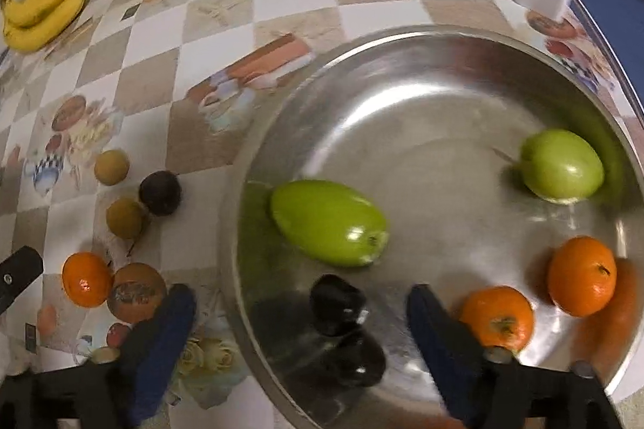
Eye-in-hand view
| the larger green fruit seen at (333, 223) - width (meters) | 0.04 |
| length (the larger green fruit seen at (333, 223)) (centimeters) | 6 |
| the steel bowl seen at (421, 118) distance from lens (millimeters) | 180 |
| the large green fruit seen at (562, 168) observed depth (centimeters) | 12 |
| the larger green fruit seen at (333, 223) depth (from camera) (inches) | 6 |
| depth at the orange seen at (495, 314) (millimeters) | 116 |
